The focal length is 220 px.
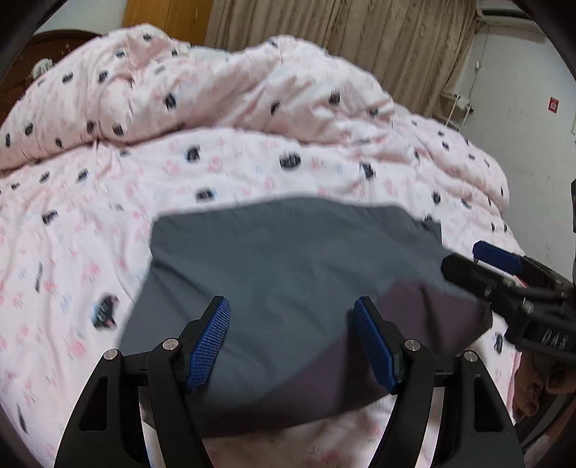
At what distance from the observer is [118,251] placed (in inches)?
6.54

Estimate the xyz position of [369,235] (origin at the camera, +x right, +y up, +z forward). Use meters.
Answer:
(0.069, 0.006, 0.179)

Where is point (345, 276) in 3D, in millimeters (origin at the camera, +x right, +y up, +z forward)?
(40, -24, 151)

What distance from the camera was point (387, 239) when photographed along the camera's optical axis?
18.2cm

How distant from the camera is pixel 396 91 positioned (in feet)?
4.830

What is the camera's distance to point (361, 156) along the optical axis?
1.143 feet

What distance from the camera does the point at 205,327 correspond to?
0.275 feet

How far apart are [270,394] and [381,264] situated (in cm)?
12.2

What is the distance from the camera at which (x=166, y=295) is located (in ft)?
0.451

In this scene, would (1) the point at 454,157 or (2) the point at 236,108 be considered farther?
(1) the point at 454,157

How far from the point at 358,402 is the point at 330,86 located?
16.51 inches

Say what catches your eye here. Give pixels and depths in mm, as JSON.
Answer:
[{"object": "grey garment", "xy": [288, 259], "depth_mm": 159}, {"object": "pink quilt", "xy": [252, 166], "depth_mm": 306}]

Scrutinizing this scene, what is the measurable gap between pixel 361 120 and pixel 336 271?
369 mm

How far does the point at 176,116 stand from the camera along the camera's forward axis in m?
0.316

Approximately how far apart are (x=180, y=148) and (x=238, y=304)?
30.4 cm

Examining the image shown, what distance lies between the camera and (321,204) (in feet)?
0.602

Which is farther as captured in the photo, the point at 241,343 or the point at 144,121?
the point at 144,121

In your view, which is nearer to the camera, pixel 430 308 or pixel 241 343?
pixel 241 343
